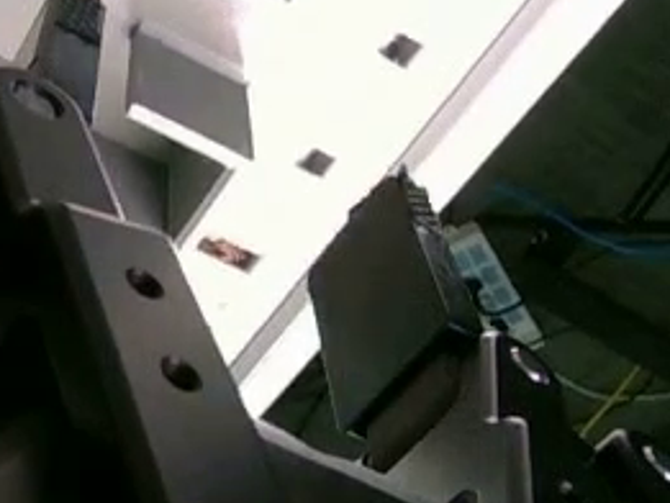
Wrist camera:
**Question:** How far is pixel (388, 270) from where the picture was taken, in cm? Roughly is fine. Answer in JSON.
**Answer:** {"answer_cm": 15}

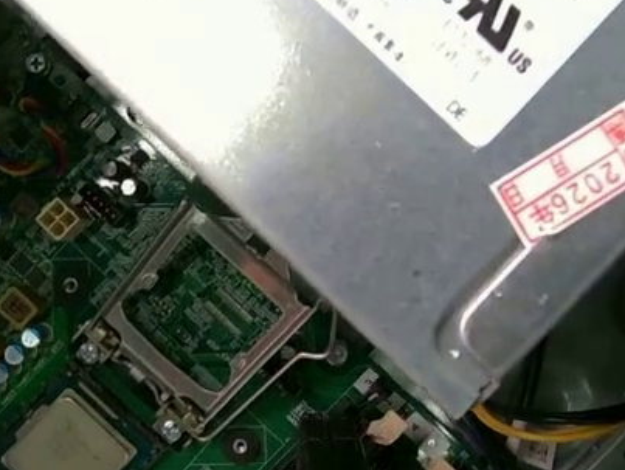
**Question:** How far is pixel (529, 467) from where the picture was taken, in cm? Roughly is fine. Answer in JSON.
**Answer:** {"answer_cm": 21}

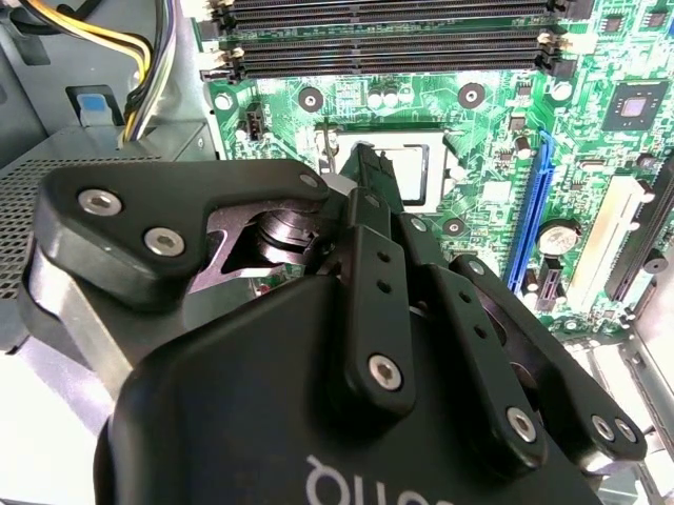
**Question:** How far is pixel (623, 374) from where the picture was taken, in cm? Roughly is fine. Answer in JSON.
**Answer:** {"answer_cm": 27}

